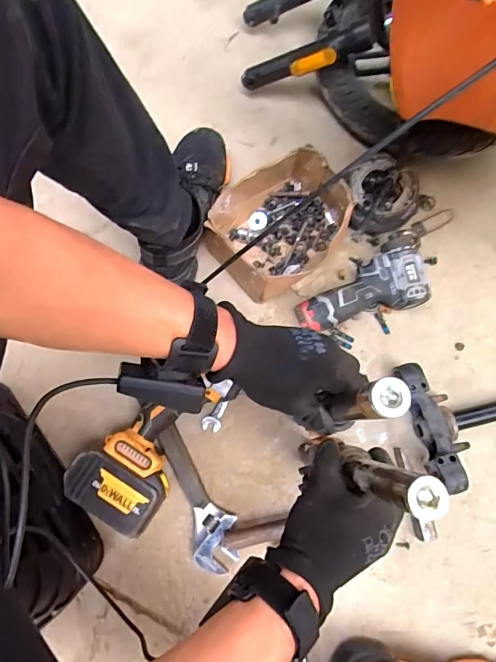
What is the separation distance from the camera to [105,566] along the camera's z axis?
22.61 inches

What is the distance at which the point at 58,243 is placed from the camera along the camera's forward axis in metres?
0.25

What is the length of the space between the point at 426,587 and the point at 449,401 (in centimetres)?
25.9

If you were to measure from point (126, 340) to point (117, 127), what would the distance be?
0.21m

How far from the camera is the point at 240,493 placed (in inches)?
23.80

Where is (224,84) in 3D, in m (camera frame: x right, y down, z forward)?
(-0.041, -0.424, 0.738)

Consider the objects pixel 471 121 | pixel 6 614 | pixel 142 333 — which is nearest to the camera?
pixel 142 333

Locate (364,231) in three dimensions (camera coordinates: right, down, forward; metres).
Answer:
(0.179, -0.153, 0.662)

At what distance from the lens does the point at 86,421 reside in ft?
2.01

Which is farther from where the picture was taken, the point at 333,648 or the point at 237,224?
the point at 237,224

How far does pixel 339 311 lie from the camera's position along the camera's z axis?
23.98 inches

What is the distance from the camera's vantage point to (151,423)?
0.58m

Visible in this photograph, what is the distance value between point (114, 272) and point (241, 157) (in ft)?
1.76

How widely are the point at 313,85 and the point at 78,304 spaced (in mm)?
659

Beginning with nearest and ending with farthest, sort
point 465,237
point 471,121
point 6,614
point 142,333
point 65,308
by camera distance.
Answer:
point 65,308
point 142,333
point 6,614
point 471,121
point 465,237

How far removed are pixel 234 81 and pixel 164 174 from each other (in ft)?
1.19

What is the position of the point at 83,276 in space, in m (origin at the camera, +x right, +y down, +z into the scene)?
(-0.097, -0.032, 0.253)

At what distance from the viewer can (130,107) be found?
0.40 m

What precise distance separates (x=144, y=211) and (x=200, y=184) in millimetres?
151

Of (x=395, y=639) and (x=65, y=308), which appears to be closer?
(x=65, y=308)

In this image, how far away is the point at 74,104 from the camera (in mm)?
318

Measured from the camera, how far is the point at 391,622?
1.846 feet

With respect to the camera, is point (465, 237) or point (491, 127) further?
point (465, 237)
